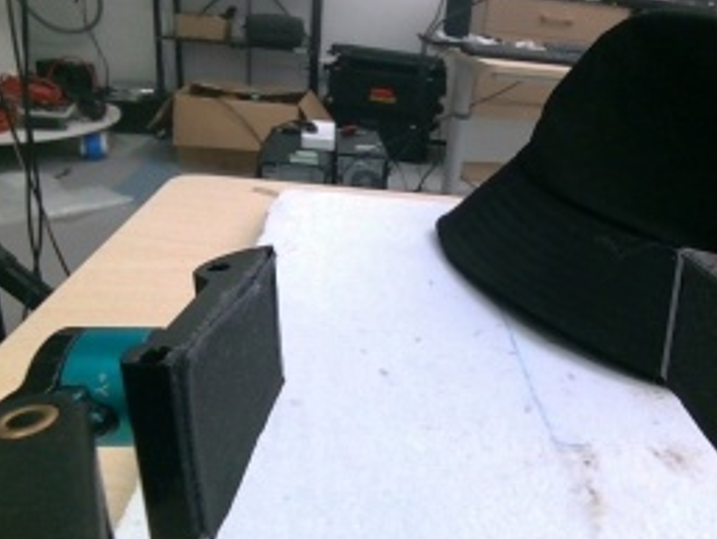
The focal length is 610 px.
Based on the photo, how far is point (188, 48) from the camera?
308.9cm

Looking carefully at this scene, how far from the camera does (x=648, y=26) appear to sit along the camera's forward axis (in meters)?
0.305

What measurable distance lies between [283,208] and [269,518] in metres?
0.271

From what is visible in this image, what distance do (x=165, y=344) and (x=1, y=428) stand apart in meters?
0.018

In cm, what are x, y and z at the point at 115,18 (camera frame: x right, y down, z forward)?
(-116.1, -121.3, 300.9)

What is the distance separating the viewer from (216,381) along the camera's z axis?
7.9 cm

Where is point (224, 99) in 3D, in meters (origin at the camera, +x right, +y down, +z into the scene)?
(-0.540, -0.697, 2.525)

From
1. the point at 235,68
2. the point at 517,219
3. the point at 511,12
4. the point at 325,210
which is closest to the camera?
the point at 517,219

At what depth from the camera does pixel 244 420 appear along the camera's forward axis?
3.45 inches

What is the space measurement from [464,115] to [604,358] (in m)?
1.708

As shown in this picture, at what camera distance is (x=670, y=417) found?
0.233 m

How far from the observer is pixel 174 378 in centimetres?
7.0

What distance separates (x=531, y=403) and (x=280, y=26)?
2969 millimetres

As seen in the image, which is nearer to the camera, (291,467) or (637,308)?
(291,467)

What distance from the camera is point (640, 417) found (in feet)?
0.761

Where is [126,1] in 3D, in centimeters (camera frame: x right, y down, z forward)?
(-109.9, -128.4, 298.0)

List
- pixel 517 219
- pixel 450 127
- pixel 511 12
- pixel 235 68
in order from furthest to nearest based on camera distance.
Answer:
1. pixel 235 68
2. pixel 511 12
3. pixel 450 127
4. pixel 517 219

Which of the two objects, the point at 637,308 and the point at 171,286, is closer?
the point at 637,308

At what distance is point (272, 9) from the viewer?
3.142 m

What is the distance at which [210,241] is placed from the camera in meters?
0.401

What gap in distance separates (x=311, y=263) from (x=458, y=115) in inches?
64.93

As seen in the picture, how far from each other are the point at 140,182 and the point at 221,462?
8.202ft

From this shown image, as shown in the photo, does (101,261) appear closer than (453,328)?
No
